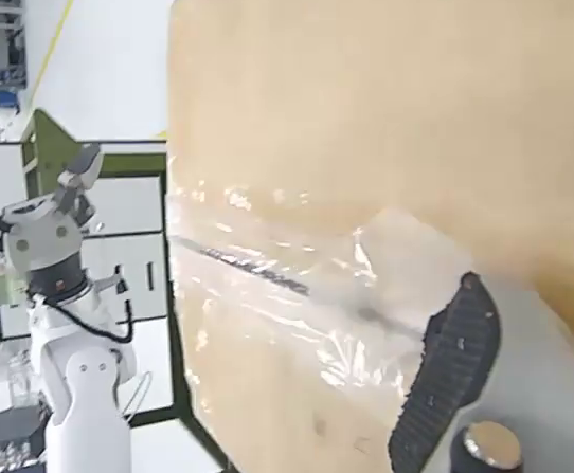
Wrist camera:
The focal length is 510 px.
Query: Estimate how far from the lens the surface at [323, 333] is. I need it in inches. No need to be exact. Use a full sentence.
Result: In this image, the depth of the surface at [323, 333] is roughly 7 inches.
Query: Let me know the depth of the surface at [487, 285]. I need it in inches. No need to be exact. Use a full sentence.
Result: The z-distance from the camera to the surface at [487, 285] is 4 inches.
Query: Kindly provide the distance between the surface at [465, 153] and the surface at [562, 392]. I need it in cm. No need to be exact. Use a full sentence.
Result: The surface at [562, 392] lies at a distance from the surface at [465, 153] of about 6 centimeters.
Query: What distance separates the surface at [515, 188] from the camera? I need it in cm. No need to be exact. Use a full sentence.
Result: The range from the camera to the surface at [515, 188] is 11 centimeters.
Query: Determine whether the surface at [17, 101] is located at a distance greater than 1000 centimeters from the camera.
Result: No.
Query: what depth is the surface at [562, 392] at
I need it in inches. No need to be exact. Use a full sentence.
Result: The surface at [562, 392] lies at roughly 3 inches from the camera.
